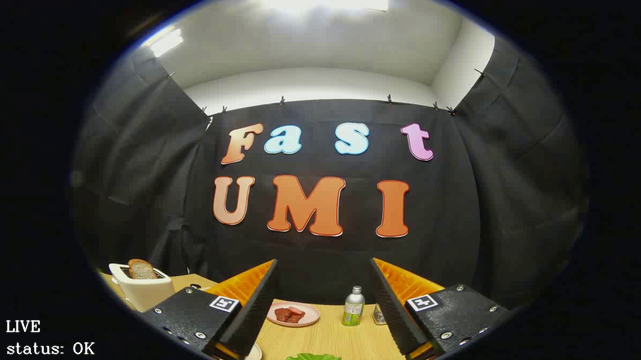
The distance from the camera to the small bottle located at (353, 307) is 14 inches.
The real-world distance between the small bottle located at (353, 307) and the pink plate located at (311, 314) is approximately 8 inches.
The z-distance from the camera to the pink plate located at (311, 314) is 17 inches.
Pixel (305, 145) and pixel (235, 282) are 38 inches apart.
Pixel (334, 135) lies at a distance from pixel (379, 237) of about 27 inches.
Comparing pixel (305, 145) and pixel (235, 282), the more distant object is pixel (305, 145).
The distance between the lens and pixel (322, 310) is 19 inches.
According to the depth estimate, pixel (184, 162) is 41 inches from the camera.
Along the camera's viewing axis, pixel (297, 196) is 33 inches out.
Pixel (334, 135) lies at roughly 39 inches from the camera.
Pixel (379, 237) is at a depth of 28 inches.
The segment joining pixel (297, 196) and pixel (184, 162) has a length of 38 inches.
